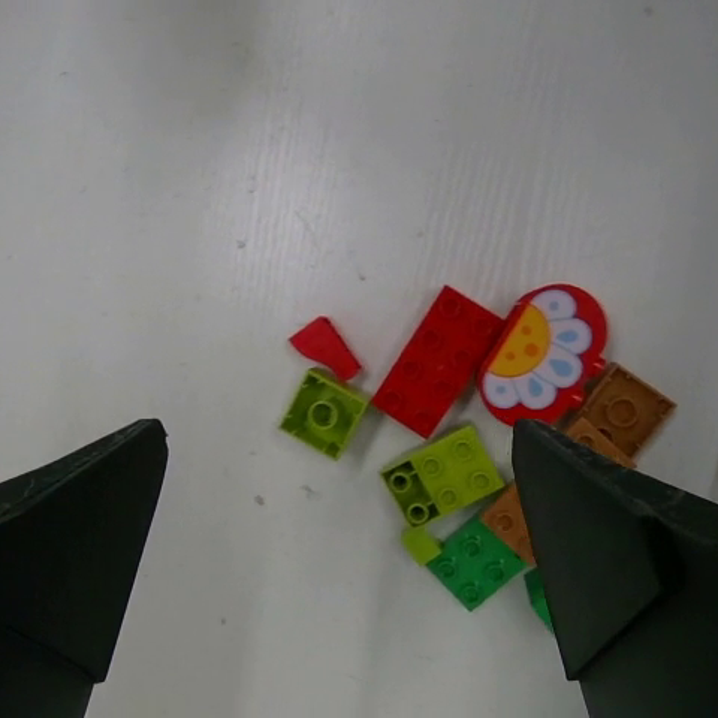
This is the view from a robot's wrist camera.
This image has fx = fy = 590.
Q1. Is the green brick at pixel (477, 564) to the left or right of the gripper in the image?
A1. Right

Q2. Camera directions only: what left/right, up/down and forward/back move takes the small red studded plastic brick at pixel (458, 332) to the green brick at pixel (477, 564)? Measure in cm.
A2. Right 1.2 centimeters, down 10.7 centimeters, forward 1.7 centimeters

